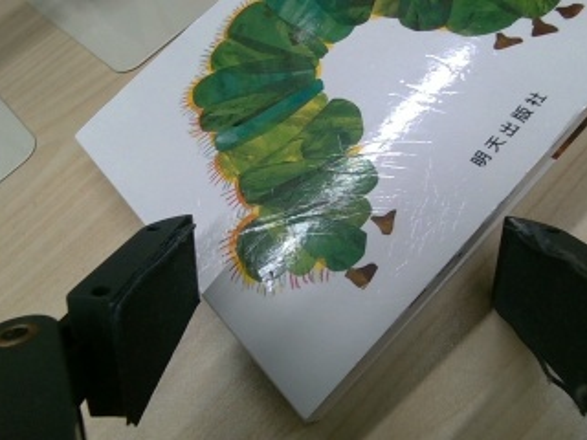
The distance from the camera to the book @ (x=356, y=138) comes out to 0.10 meters.
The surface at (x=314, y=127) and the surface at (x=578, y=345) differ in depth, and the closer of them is the surface at (x=578, y=345).
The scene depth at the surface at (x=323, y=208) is 0.09 meters.
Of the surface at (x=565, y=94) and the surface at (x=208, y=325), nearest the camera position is the surface at (x=565, y=94).
